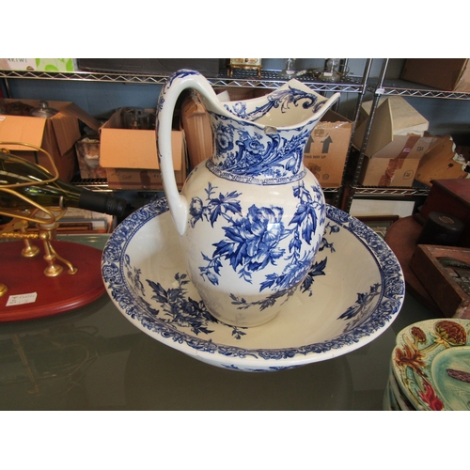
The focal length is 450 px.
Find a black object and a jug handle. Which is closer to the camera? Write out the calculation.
Black object: pixel (441, 229), depth ≈ 74.9 cm
Jug handle: pixel (165, 138), depth ≈ 52.1 cm
Depths: 52.1 < 74.9
Answer: jug handle
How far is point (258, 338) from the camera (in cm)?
62.8
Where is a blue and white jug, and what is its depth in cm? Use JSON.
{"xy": [247, 197], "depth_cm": 53.8}
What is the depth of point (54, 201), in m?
0.729
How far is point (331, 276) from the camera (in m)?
0.710
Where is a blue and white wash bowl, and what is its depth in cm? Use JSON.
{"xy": [279, 342], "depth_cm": 61.8}
